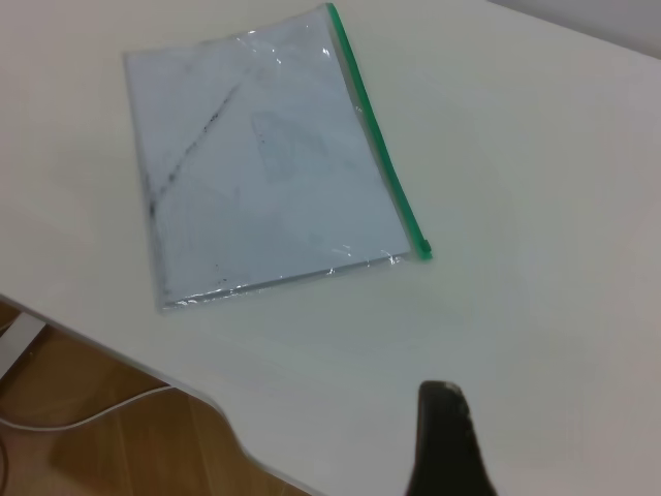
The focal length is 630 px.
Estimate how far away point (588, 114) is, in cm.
66.0
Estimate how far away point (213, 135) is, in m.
0.62
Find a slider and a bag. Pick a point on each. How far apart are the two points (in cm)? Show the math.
Slider: pixel (422, 249), depth ≈ 56.0 cm
Bag: pixel (259, 166), depth ≈ 60.2 cm
Offset across the image ≈ 17.0 cm
Depth offset = 60.2 - 56.0 = 4.2 cm
Distance = sqrt(offset across the image^2 + depth offset^2) = sqrt(17.0^2 + 4.2^2) = 17.5 cm
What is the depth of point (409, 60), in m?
0.69
